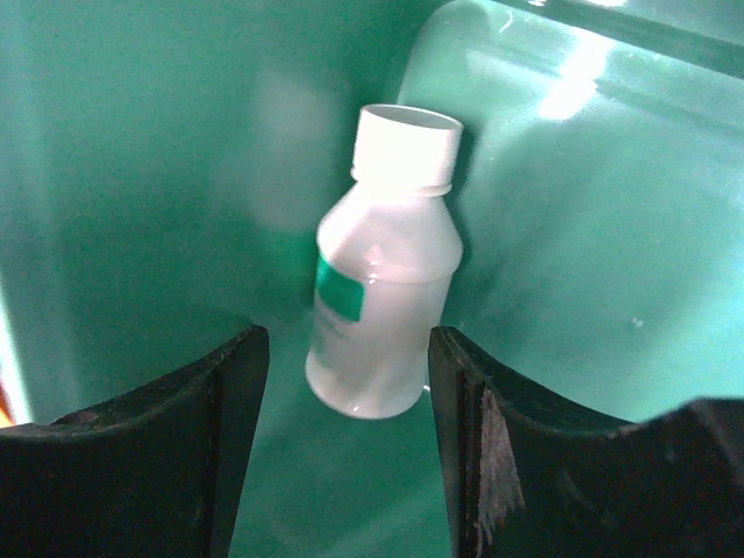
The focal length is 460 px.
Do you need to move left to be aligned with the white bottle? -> No.
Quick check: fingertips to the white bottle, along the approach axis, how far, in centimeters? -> ~1.0 cm.
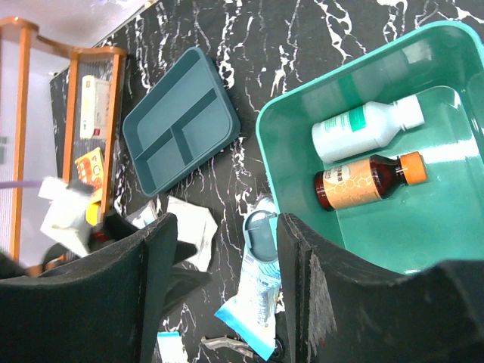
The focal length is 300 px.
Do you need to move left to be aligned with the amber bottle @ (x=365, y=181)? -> No.
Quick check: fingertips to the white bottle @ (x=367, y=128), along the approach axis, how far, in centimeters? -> ~13.1 cm.
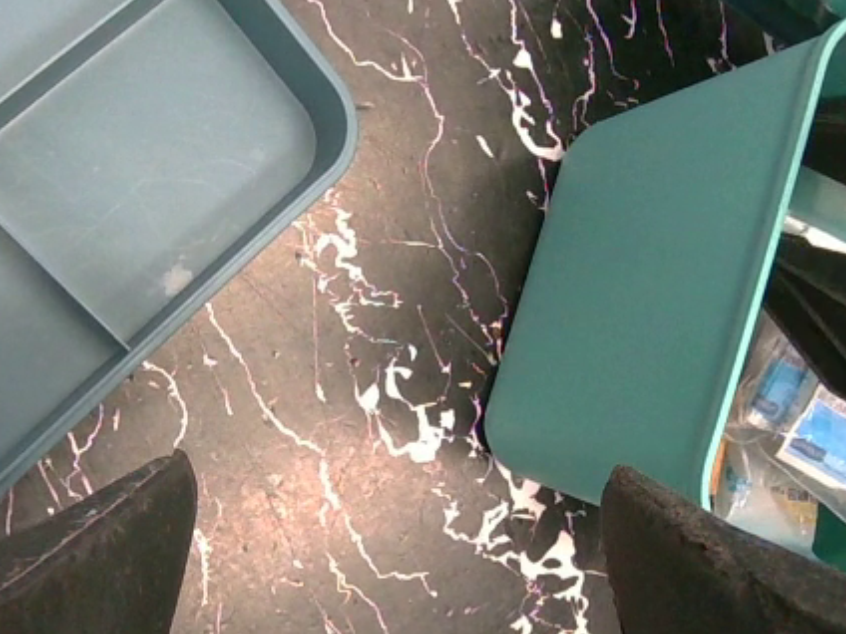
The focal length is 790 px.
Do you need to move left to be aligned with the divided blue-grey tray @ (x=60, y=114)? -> Yes.
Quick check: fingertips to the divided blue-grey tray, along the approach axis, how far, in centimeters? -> ~13.6 cm.
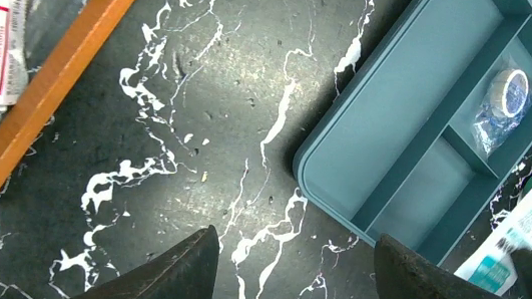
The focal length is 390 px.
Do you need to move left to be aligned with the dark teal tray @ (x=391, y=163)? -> No.
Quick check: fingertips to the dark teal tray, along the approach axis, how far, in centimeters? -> ~13.6 cm.
